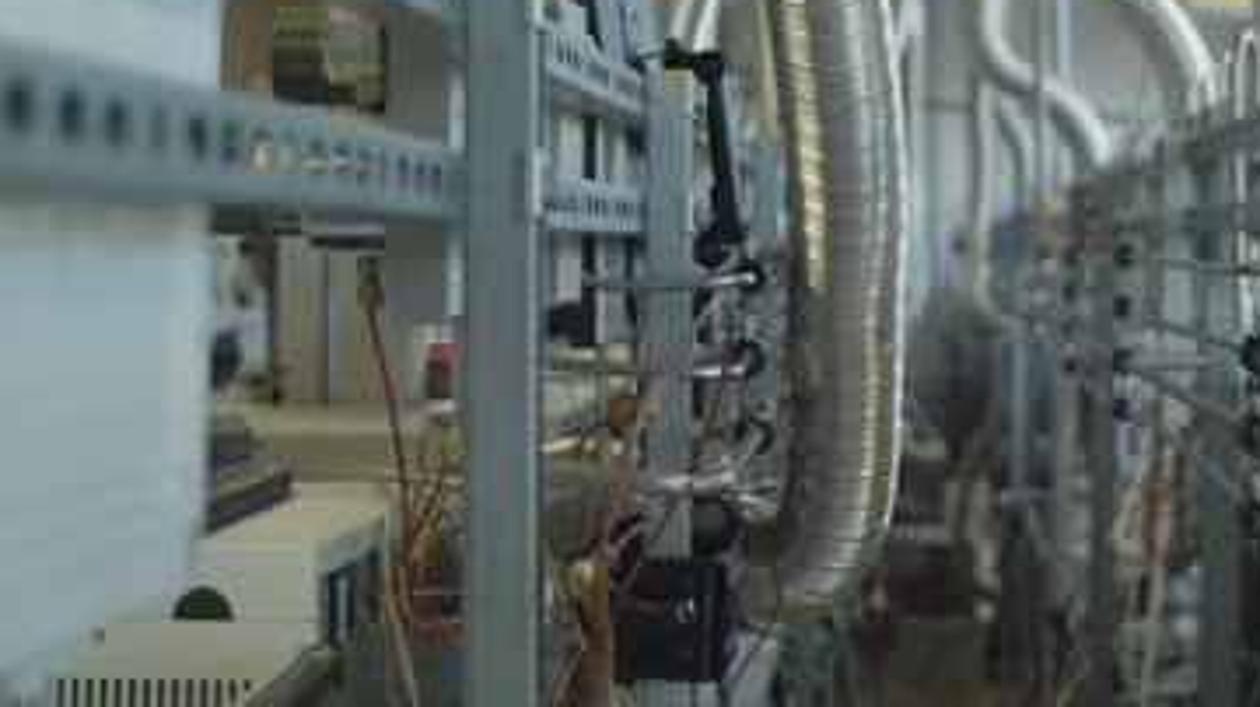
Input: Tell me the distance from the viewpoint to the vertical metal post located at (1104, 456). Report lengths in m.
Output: 2.83 m
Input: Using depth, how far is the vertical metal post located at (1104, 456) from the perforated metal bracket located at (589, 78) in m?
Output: 1.55 m
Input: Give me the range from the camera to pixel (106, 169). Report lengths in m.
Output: 0.93 m
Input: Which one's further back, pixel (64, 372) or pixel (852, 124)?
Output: Pixel (852, 124)
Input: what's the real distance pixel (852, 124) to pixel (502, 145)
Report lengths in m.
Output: 0.50 m
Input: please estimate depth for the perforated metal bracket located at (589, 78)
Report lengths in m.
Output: 1.48 m
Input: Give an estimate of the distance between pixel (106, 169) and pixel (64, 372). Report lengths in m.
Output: 0.12 m
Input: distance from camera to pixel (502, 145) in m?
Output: 1.23 m
